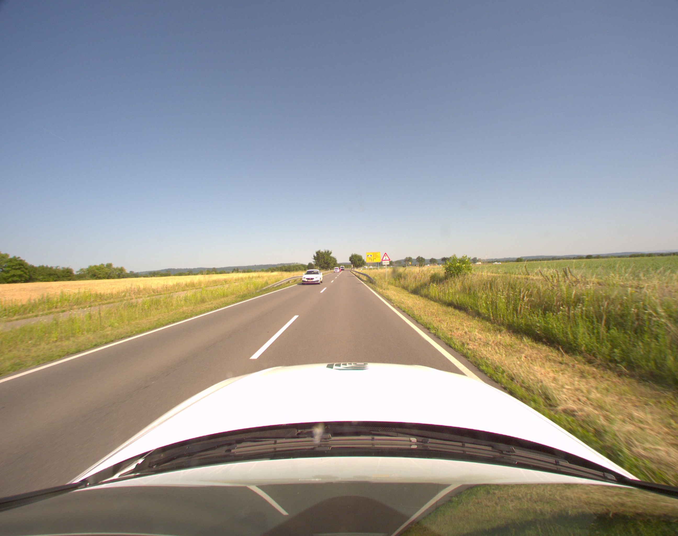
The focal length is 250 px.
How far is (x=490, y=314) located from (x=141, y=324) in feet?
33.9

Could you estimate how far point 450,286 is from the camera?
39.0ft

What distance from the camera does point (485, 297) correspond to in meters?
8.91

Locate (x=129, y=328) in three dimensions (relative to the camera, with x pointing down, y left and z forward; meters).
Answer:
(1.70, 6.01, 7.11)

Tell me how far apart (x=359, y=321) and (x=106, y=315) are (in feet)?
25.8

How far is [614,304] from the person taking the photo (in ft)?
16.2

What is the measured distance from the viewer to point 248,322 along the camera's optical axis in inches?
292

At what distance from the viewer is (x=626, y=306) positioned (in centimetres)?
480

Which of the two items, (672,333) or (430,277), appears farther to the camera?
(430,277)

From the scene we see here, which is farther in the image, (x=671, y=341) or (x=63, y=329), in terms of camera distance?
(x=63, y=329)

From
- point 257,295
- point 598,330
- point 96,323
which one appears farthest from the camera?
point 257,295

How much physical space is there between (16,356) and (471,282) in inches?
519

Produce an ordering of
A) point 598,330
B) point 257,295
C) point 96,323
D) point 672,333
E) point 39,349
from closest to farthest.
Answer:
point 672,333, point 598,330, point 39,349, point 96,323, point 257,295

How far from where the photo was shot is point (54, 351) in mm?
4943

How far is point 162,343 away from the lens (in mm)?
5512

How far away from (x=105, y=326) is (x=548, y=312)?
12055 mm

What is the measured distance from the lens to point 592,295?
5.77m

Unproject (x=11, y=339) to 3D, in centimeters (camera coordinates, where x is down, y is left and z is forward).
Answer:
(174, 799, 611)

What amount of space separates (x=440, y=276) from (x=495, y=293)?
6.22 meters

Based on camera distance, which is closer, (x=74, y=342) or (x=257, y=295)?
(x=74, y=342)

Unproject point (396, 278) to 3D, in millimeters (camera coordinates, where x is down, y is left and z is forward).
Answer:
(1150, -5062, 24139)

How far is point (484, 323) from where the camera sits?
696 cm

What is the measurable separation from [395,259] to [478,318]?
15.1m
